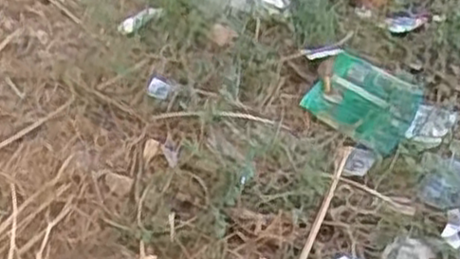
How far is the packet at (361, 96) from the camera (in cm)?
112.7
